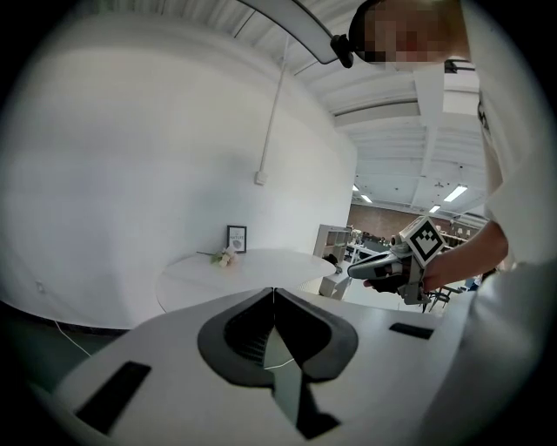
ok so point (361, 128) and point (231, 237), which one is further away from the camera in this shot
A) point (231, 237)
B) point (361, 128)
B)
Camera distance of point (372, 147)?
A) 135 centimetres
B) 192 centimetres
B)
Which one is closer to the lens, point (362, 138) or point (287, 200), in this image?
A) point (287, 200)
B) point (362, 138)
A)
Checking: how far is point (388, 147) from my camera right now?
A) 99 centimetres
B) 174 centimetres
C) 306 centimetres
B)
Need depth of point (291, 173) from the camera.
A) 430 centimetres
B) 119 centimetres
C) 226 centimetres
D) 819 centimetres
B)
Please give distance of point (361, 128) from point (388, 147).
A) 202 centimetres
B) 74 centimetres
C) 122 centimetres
B)
